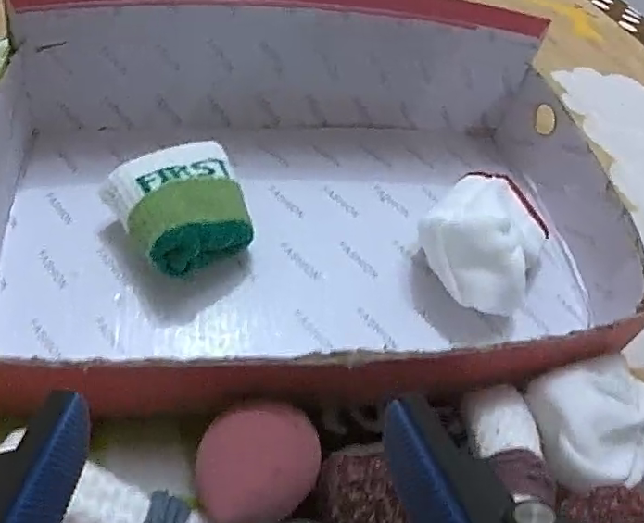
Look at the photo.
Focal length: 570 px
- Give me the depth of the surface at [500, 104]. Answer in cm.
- around 31.9 cm
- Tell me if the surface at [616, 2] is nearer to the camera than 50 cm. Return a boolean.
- false
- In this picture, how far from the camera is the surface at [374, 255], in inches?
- around 10.3 in
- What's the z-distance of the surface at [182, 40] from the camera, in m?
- around 0.252 m
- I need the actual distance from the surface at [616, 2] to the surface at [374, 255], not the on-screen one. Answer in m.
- around 0.737 m
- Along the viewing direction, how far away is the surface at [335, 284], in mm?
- around 247 mm
